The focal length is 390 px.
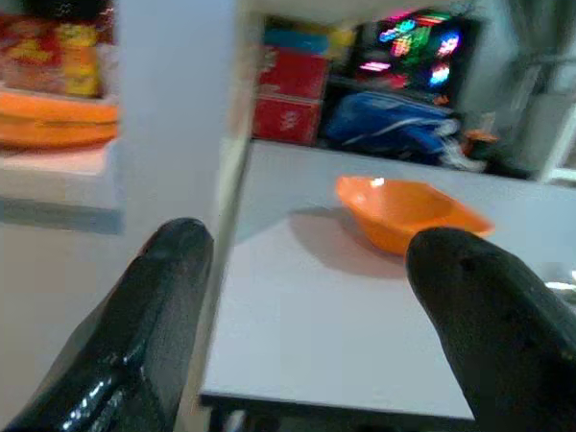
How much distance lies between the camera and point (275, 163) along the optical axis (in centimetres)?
78.1

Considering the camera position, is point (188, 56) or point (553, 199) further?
point (553, 199)

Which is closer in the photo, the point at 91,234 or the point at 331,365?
the point at 331,365

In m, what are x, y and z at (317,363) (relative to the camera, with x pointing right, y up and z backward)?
(0.022, -0.111, -0.294)

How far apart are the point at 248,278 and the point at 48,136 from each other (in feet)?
0.87

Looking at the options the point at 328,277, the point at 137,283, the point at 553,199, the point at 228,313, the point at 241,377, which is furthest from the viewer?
the point at 553,199

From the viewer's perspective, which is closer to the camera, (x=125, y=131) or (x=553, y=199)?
(x=125, y=131)

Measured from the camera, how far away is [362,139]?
101.1 centimetres

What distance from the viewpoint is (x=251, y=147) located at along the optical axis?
846mm

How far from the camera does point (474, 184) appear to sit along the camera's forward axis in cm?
87.5

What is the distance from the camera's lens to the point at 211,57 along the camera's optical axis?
30.9 cm

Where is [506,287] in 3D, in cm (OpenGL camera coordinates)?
(4.0, -1.3, -7.1)

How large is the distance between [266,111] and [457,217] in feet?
1.80

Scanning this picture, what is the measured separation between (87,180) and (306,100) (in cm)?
65.4

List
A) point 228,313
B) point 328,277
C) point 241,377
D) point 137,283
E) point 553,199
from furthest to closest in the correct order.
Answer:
point 553,199
point 328,277
point 228,313
point 241,377
point 137,283

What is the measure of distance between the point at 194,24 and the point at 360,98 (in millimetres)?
771

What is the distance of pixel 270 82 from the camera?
2.944ft

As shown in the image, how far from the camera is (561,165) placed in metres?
1.03

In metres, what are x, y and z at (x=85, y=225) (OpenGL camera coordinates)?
(-0.201, -0.009, -0.381)

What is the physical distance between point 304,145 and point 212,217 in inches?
24.53

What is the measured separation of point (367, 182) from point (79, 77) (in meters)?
0.52

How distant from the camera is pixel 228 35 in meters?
0.30

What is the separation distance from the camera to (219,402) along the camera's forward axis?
0.25 metres
